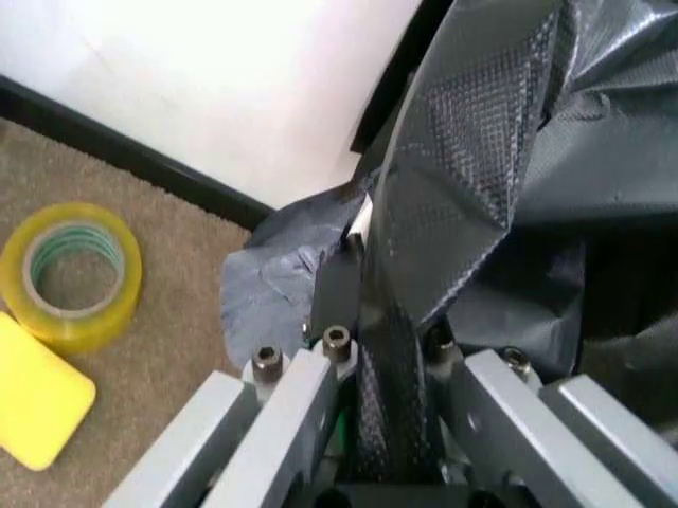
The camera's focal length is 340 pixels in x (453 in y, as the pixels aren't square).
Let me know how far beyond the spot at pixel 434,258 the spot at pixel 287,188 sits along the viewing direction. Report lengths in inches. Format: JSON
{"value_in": 15.0}
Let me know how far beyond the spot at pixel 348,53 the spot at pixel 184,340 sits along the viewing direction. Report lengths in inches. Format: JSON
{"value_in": 3.3}
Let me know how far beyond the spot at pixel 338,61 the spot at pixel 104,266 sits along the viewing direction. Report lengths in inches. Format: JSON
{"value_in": 2.5}
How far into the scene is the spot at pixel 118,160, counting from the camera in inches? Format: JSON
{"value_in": 17.5}
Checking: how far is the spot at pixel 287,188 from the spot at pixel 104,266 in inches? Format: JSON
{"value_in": 9.2}
